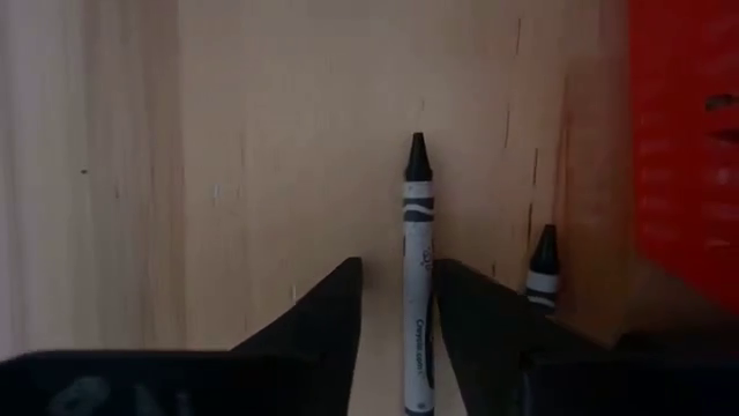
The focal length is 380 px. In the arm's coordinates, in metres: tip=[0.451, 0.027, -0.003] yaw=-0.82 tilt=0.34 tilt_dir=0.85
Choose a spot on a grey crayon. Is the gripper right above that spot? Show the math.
Grey crayon: pixel (419, 175)
Spot straight below the gripper: (406, 276)
Offset right in the picture ≈ 0.003 m
Offset up in the picture ≈ 0.029 m
Picture right, in the arm's axes = (cos(yaw), sin(yaw)) = (cos(-0.82), sin(-0.82)) = (0.682, -0.731)
Picture up, in the arm's axes = (-sin(yaw), cos(yaw)) = (0.731, 0.682)
Move = offset right · picture right + offset up · picture up = 0.003 · (0.682, -0.731) + 0.029 · (0.731, 0.682) = (0.023, 0.018) m
Goal = tip + move = (0.451, 0.027) + (0.023, 0.018) = (0.474, 0.045) m
Distance to move = √(0.023² + 0.018²) = 0.029 m
Lined up (within 0.02 m)? 0.029 ≥ 0.02, so no
